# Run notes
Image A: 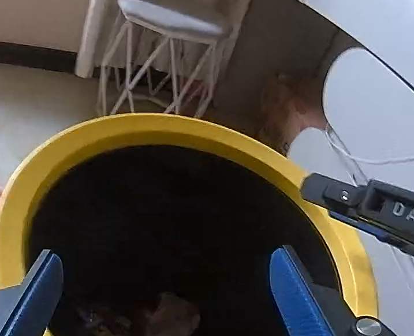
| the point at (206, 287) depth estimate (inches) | 16 |
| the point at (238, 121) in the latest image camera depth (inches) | 57 |
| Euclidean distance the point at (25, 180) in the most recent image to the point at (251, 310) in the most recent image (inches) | 10 |
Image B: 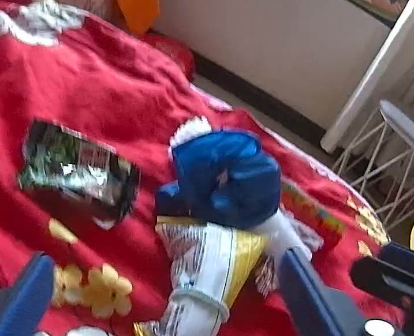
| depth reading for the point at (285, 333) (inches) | 8 |
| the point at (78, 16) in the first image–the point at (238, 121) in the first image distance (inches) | 30 |
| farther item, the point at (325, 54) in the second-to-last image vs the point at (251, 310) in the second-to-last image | point at (325, 54) in the second-to-last image |
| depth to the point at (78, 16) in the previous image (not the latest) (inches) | 47 |
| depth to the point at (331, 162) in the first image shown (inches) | 26 |
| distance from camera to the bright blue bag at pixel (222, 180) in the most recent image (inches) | 9 |
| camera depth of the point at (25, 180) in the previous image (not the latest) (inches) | 8 |
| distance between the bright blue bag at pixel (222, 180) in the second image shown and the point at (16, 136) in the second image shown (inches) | 6 |
